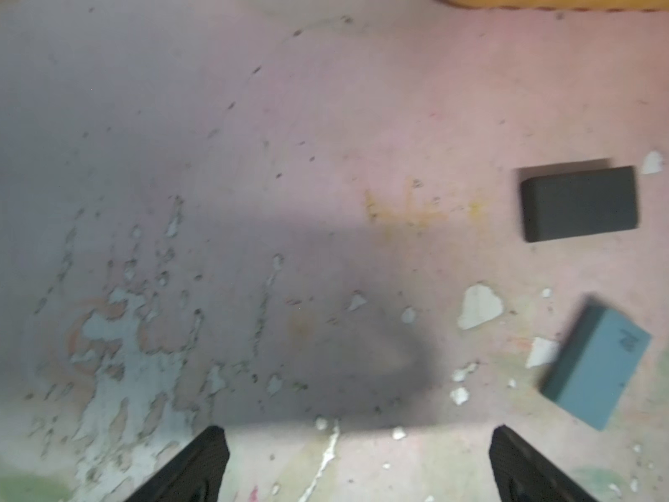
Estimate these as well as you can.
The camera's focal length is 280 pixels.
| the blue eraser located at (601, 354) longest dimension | 4.3 cm |
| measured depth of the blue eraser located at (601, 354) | 11.5 cm |
